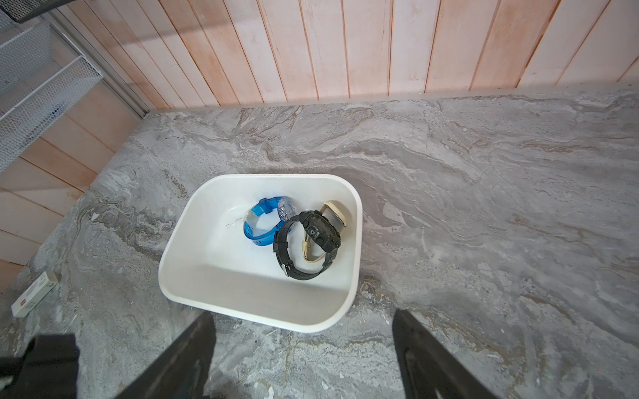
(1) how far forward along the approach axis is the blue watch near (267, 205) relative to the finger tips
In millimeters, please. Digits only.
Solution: 236
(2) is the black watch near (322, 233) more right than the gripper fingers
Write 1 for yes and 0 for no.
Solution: 1
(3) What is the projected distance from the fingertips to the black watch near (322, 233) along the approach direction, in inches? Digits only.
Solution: 5.6
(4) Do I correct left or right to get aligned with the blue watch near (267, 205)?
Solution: left
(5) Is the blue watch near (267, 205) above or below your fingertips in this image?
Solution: above
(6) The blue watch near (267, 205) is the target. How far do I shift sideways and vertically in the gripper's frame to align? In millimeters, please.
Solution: left: 62, down: 75
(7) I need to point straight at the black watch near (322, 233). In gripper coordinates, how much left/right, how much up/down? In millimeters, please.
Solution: right: 16, down: 57
